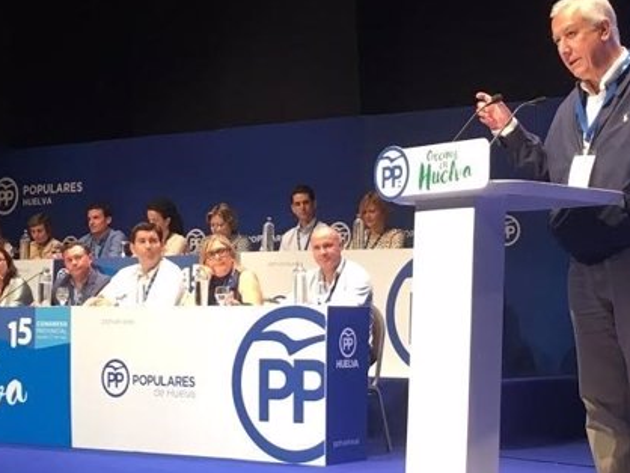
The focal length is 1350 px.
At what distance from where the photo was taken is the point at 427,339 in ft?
10.6

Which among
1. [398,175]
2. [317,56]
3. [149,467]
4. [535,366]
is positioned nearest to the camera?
[398,175]

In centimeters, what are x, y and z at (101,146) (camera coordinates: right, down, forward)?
(-164, -69, 1038)

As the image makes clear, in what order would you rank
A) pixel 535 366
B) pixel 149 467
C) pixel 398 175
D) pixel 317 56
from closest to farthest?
pixel 398 175
pixel 149 467
pixel 535 366
pixel 317 56

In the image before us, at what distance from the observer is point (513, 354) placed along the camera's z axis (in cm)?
773

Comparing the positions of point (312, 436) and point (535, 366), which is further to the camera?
point (535, 366)

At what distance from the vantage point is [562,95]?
7730 millimetres

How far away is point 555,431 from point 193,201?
12.5 feet

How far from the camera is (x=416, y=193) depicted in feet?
10.5

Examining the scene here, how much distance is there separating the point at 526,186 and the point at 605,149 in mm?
504

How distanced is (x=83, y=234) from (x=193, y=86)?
142 centimetres

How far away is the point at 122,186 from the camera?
1026 cm

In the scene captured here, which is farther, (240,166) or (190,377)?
(240,166)

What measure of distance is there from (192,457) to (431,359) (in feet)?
10.5

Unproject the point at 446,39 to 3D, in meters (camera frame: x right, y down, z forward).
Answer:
(0.85, -1.26, 8.58)

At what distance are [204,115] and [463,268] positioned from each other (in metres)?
7.40

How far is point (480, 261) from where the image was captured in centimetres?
314

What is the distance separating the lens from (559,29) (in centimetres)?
338

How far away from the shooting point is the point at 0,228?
10.8 metres

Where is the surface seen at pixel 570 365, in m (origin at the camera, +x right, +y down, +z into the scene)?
(1.42, 0.72, 7.48)

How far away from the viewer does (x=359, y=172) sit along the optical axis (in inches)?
349

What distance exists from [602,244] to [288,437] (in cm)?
280
